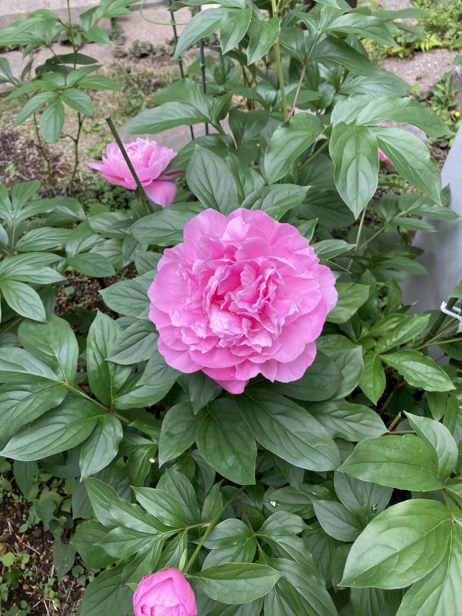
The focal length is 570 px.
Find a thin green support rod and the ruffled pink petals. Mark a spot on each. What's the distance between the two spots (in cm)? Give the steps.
Thin green support rod: pixel (202, 68), depth ≈ 83.9 cm
Ruffled pink petals: pixel (241, 298), depth ≈ 47.5 cm
Offset in the image plane ≈ 34.8 cm
Depth offset = 83.9 − 47.5 = 36.4 cm
Distance = √(offset in the image plane² + depth offset²) = √(34.8² + 36.4²) = 50.4 cm
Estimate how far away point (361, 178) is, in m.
0.547
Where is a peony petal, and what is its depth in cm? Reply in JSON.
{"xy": [177, 358], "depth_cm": 49.7}
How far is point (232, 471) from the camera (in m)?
0.544
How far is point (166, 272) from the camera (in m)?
0.499
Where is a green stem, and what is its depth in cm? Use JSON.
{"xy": [128, 163], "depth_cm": 61.1}
